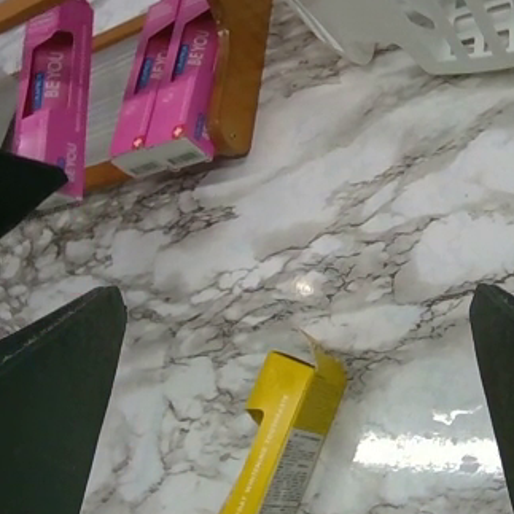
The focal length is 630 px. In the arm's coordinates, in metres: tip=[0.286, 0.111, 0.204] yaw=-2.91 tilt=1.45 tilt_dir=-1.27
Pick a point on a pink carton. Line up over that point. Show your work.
Pink carton: pixel (51, 120)
Spot straight below the gripper: (513, 448)
Gap right in the picture ≈ -0.260 m
Gap up in the picture ≈ 0.235 m
Picture right, in the arm's axes = (cos(yaw), sin(yaw)) = (cos(-2.91), sin(-2.91)) = (-0.973, -0.230)
Picture up, in the arm's axes = (-sin(yaw), cos(yaw)) = (0.230, -0.973)
Move = gap right · picture right + gap up · picture up = -0.260 · (-0.973, -0.230) + 0.235 · (0.230, -0.973) = (0.307, -0.169) m
Target = tip + move = (0.286, 0.111) + (0.307, -0.169) = (0.593, -0.058) m
Distance to move = √(0.307² + (-0.169)²) = 0.350 m
Lined up to begin with (within 0.02 m)? 0.350 ≥ 0.02, so no
